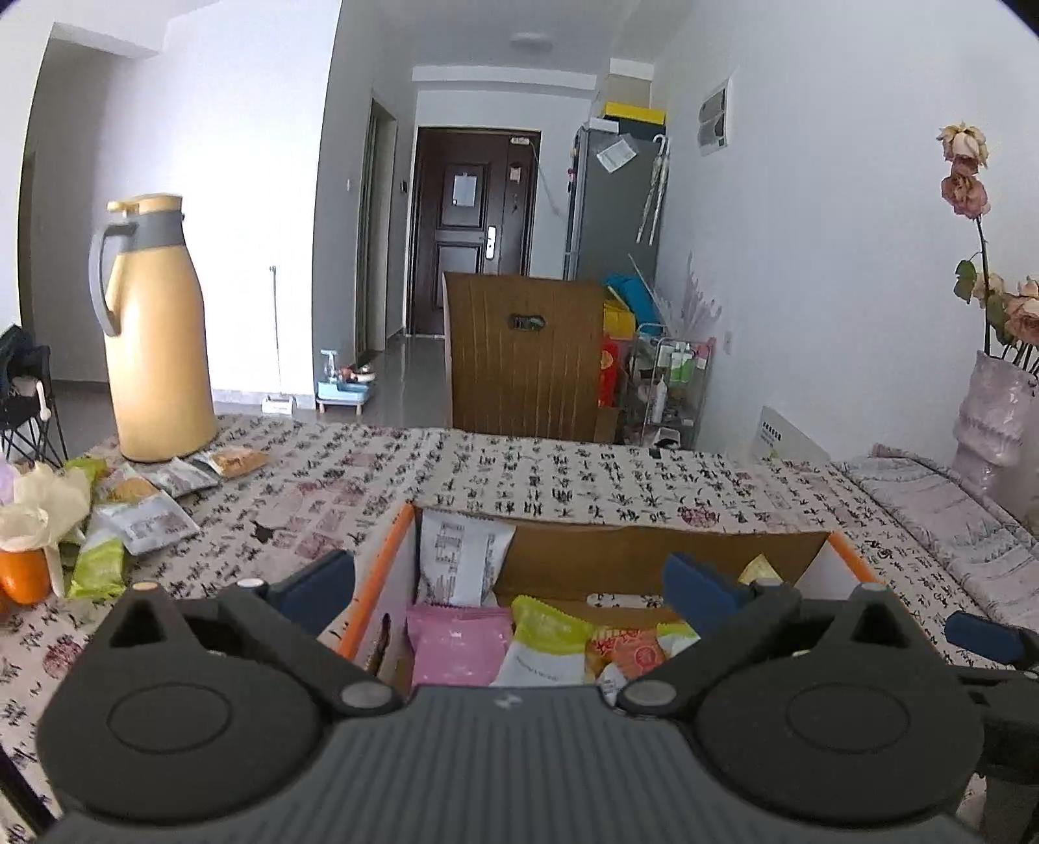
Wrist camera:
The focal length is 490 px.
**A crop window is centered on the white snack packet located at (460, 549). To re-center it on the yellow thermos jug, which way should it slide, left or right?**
left

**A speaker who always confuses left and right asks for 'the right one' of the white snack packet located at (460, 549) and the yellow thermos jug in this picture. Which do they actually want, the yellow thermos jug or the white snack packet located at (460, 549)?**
the yellow thermos jug

